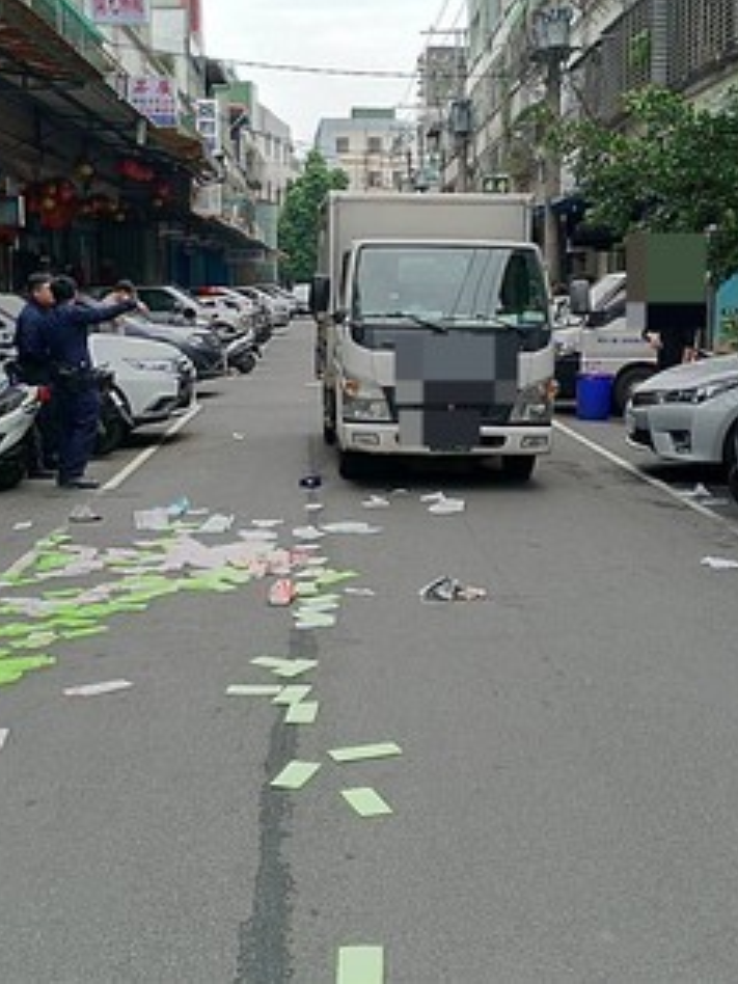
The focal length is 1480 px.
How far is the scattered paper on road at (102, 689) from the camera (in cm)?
662.5
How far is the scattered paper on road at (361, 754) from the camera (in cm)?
567.6
